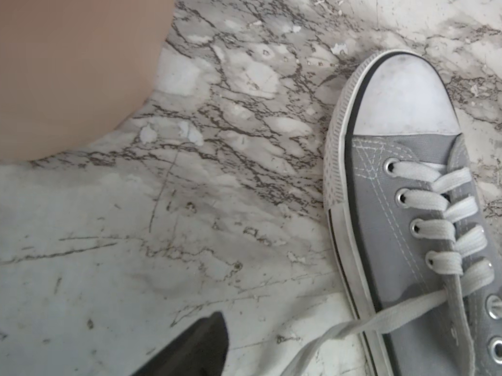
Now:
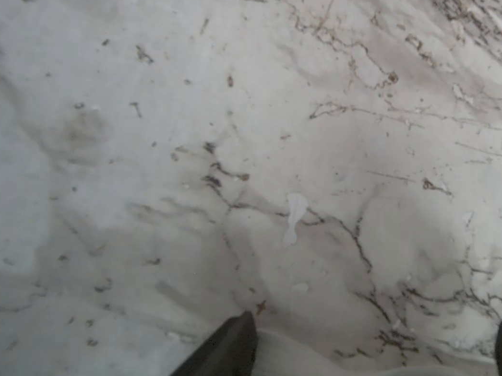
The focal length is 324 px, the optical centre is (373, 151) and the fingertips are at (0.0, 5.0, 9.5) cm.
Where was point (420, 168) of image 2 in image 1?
[272, 328]
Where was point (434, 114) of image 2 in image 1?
[276, 281]
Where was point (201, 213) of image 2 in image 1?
out of view
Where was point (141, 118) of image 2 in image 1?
out of view
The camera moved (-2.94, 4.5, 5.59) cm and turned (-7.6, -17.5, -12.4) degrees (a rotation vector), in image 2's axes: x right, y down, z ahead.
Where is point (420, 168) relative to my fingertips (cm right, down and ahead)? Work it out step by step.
Same point in image 1: (272, 328)
Lens distortion: small, but non-square pixels can throw off triangulation
Depth by eye ≈ 11.7 cm
Right of the camera = (x - centre x) * depth / focal length = (420 - 373) * 11.7 / 324 = 1.7 cm
Down from the camera = (y - centre y) * depth / focal length = (168 - 151) * 11.7 / 324 = 0.6 cm
Offset = (right, down, depth) - fingertips = (1.7, 0.6, 11.7) - (0.0, 5.0, 9.5) = (1.7, -4.4, 2.2) cm
Would closing now pinch that exact spot? no
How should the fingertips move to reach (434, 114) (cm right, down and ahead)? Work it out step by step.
Same point in image 1: (276, 281)
Lens distortion: small, but non-square pixels can throw off triangulation
Depth by eye ≈ 12.0 cm
Right of the camera = (x - centre x) * depth / focal length = (434 - 373) * 12.0 / 324 = 2.3 cm
Down from the camera = (y - centre y) * depth / focal length = (114 - 151) * 12.0 / 324 = -1.4 cm
Offset = (right, down, depth) - fingertips = (2.3, -1.4, 12.0) - (0.0, 5.0, 9.5) = (2.3, -6.4, 2.5) cm
Would closing now pinch that exact spot? no
